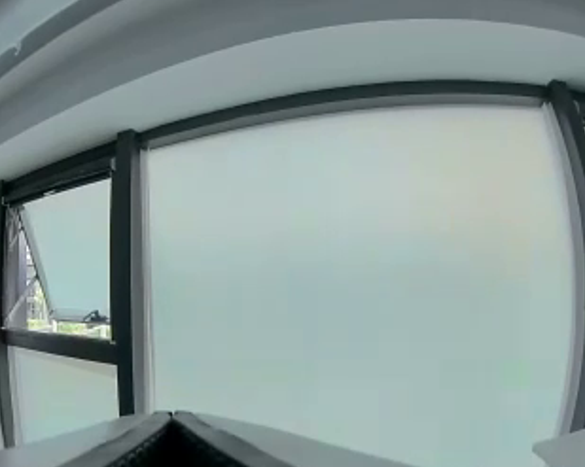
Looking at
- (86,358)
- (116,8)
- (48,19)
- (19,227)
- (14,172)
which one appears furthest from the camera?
(19,227)

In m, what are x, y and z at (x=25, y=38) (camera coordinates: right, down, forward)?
(-0.777, -0.700, 0.578)

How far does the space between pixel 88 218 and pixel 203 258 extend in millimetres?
601

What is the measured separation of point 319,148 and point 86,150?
3.010ft

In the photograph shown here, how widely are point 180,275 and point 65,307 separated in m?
0.768

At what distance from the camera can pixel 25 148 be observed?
0.801m

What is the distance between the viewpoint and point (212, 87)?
2.719 ft

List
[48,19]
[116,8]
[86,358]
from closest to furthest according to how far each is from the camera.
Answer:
[48,19]
[116,8]
[86,358]

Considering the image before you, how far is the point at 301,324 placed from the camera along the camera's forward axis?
91.4 cm

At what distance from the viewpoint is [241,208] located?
973 mm

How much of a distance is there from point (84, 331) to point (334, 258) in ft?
3.864

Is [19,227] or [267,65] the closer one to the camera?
[267,65]

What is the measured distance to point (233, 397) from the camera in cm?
88.2

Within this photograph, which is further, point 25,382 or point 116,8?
point 25,382

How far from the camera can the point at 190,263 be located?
3.126 ft

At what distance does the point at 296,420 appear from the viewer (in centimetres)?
86.6

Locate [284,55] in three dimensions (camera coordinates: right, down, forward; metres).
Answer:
(0.009, -0.482, 0.759)

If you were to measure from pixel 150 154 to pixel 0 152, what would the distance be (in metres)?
0.662

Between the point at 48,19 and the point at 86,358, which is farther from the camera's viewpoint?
the point at 86,358

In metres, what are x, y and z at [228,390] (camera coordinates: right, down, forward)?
(-0.188, 0.537, 0.886)

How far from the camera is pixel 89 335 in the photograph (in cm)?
96.1

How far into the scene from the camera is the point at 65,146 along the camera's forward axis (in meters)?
0.896

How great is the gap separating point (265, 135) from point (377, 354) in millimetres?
799
